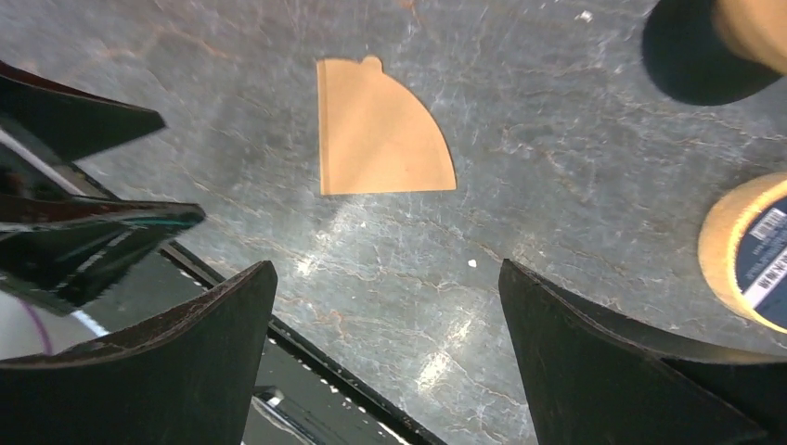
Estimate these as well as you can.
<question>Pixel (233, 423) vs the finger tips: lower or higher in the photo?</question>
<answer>lower</answer>
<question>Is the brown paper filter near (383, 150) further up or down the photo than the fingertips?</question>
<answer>up</answer>
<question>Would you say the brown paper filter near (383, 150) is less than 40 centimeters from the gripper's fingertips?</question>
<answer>yep</answer>
